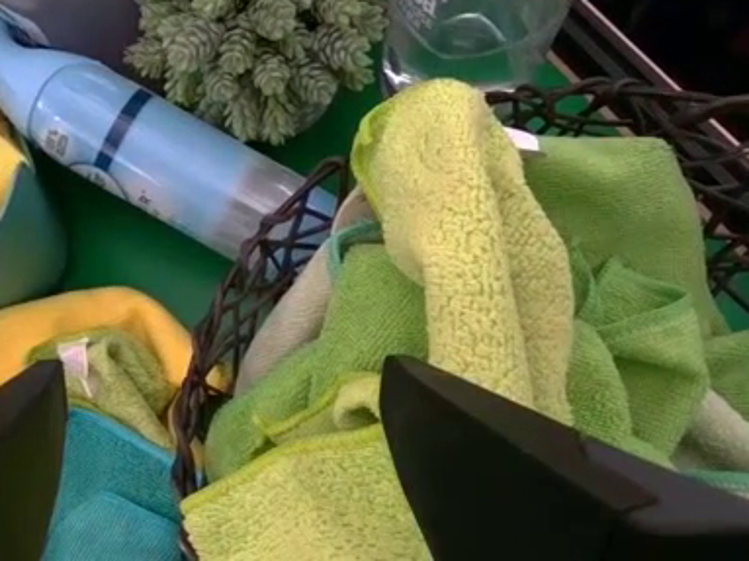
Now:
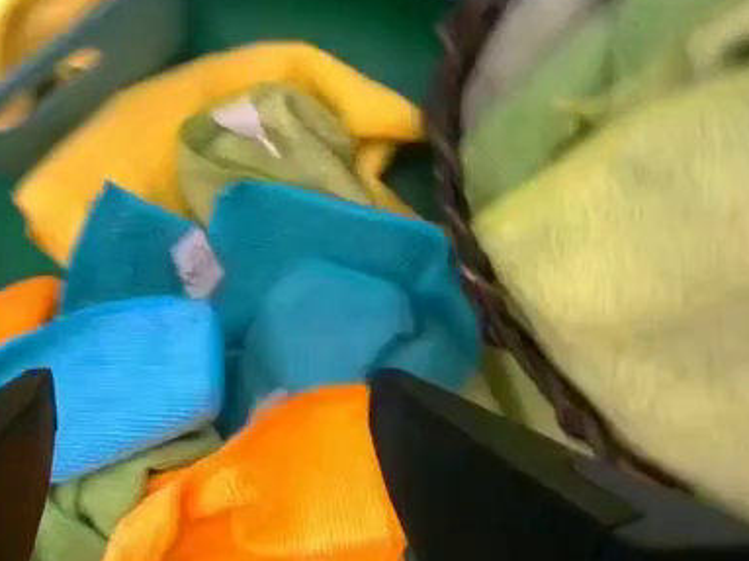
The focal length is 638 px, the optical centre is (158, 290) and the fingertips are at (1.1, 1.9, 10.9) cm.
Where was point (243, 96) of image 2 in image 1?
[82, 337]
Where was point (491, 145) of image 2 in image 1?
[221, 434]
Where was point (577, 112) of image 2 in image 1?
[263, 430]
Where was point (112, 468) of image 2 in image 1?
out of view
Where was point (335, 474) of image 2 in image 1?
out of view
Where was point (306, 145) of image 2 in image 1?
[118, 389]
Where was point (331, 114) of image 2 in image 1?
[155, 361]
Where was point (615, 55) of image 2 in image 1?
[311, 383]
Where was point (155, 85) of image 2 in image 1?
[18, 312]
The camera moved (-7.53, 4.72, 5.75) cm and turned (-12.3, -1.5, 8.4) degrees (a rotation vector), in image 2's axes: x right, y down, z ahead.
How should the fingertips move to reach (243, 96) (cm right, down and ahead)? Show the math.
Match in image 1: (82, 337)
Lens distortion: small
Without the rotation = (82, 337) rotated by (12.3, 1.5, -8.4) degrees = (96, 209)
Disparity in x = 96 − 243 = -147 px
Pixels from centre = 96 − 158 = -62 px
Depth = (focal length × move right − pixels from centre × move ahead) / disparity = (638 × (-7.53) − (-62) × 5.75) / (-147) = (-4804.14 − (-356.5)) / (-147) = -4447.64 / (-147) = 30.3 cm
Right of the camera = (x − centre x) × depth / focal length = (243 − 158) × 30.3 / 638 = 4.0 cm
Down from the camera = (y − centre y) × depth / focal length = (96 − 290) × 30.3 / 638 = -9.2 cm
From the fingertips = (right, down, depth) − fingertips = (4.0, -9.2, 30.3) − (1.1, 1.9, 10.9) = (2.9, -11.1, 19.4) cm
Between the fingers? no
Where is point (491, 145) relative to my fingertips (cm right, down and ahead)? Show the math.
Match in image 1: (221, 434)
Lens distortion: small
Without the rotation = (221, 434) rotated by (12.3, 1.5, -8.4) degrees = (246, 284)
Disparity in x = 246 − 491 = -245 px
Pixels from centre = 246 − 158 = 88 px
Depth = (focal length × move right − pixels from centre × move ahead) / disparity = (638 × (-7.53) − 88 × 5.75) / (-245) = (-4804.14 − 506) / (-245) = -5310.14 / (-245) = 21.7 cm
Right of the camera ≈ 11.5 cm
Down from the camera ≈ -5.0 cm
From the fingertips = (right, down, depth) − fingertips = (11.5, -5.0, 21.7) − (1.1, 1.9, 10.9) = (10.4, -6.9, 10.8) cm
Between the fingers? no
